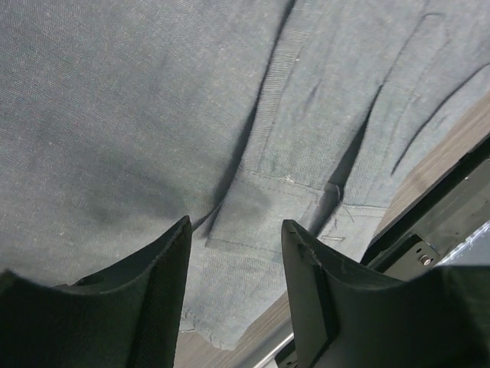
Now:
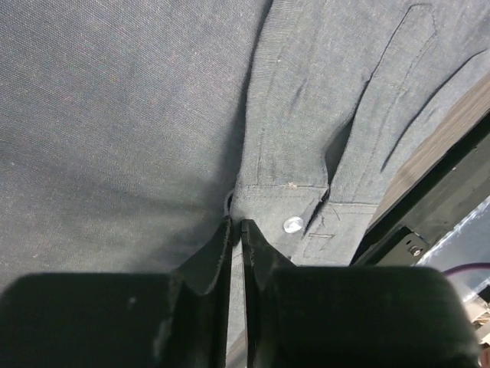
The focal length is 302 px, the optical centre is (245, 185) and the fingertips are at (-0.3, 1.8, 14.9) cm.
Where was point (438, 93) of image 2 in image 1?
[449, 100]
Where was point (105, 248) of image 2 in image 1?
[125, 231]
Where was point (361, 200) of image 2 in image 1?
[372, 203]
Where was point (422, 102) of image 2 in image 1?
[433, 108]
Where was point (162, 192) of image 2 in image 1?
[182, 180]
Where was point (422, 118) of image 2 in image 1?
[432, 124]
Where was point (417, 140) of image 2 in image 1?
[427, 146]
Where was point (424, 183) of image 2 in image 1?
[436, 191]
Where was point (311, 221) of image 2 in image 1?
[324, 223]
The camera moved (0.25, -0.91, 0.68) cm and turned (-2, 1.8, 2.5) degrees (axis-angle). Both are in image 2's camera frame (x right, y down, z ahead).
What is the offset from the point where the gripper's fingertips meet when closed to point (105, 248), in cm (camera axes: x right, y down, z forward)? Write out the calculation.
In image 1: (125, 231)
Lens distortion: small
With the camera's turn undone = (125, 231) rotated by (2, -1.8, -2.5) degrees = (116, 226)
Shift in y = 226 - 248 = -22 px
Pixels from centre = 226 - 185 = 41 px
Depth = (focal length × move down - pixels from centre × move ahead) / shift = (302 × (-0.91) - 41 × 0.68) / (-22) = (-274.82 - 27.88) / (-22) = -302.7 / (-22) = 13.8 cm
Right of the camera = (x - centre x) × depth / focal length = (105 - 245) × 13.8 / 302 = -6.4 cm
Down from the camera = (y - centre y) × depth / focal length = (248 - 185) × 13.8 / 302 = 2.9 cm
From the fingertips = (right, down, depth) - fingertips = (-6.4, 2.9, 13.8) - (-0.3, 1.8, 14.9) = (-6.1, 1.1, -1.1) cm
Between the fingers? no
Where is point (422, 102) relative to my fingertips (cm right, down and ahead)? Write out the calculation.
In image 1: (433, 108)
Lens distortion: small
With the camera's turn undone = (433, 108) rotated by (2, -1.8, -2.5) degrees = (418, 90)
Shift in y = 90 - 102 = -12 px
Pixels from centre = 90 - 185 = -95 px
Depth = (focal length × move down - pixels from centre × move ahead) / shift = (302 × (-0.91) - (-95) × 0.68) / (-12) = (-274.82 - (-64.6)) / (-12) = -210.22 / (-12) = 17.5 cm
Right of the camera ≈ 10.4 cm
Down from the camera ≈ -4.9 cm
From the fingertips = (right, down, depth) - fingertips = (10.4, -4.9, 17.5) - (-0.3, 1.8, 14.9) = (10.7, -6.7, 2.6) cm
Between the fingers? no
